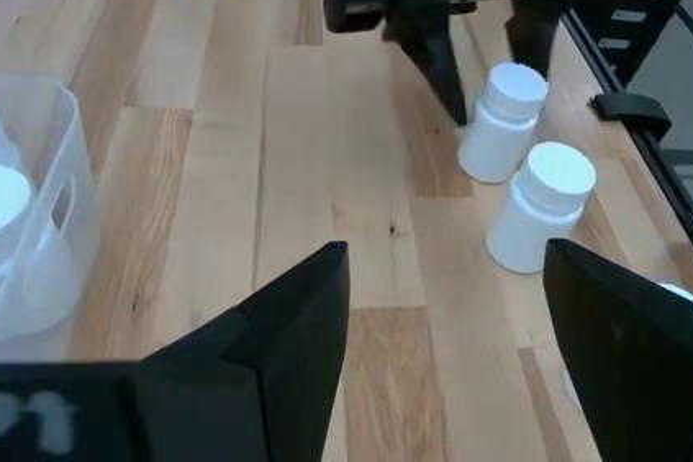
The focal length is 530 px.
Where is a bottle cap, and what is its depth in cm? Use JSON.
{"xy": [516, 87], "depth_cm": 30.9}
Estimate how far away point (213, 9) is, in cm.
42.8
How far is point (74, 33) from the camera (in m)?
0.377
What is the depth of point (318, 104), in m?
0.371
